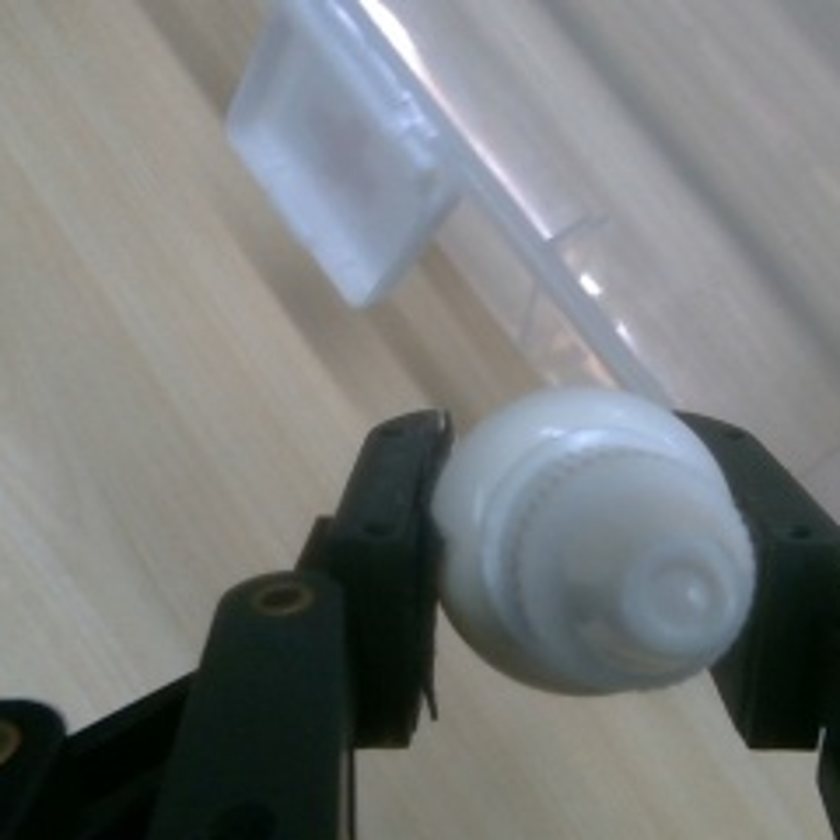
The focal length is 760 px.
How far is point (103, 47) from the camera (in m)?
0.274
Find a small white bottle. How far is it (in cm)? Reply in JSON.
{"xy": [600, 568], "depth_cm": 6.6}
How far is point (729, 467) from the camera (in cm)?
9.0
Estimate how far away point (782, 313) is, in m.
0.267
